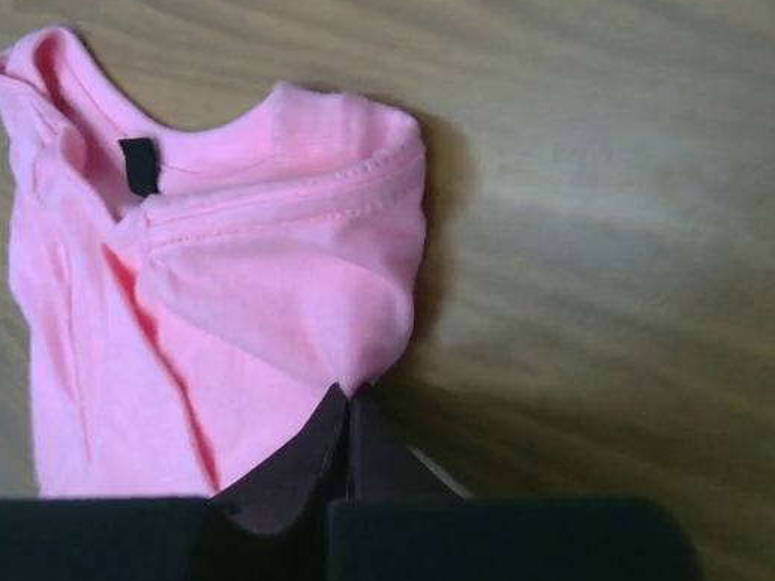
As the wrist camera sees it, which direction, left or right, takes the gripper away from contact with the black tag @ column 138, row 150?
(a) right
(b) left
(a) right

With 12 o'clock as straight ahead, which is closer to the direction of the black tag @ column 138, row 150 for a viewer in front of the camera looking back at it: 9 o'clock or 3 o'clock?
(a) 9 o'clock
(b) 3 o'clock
(b) 3 o'clock

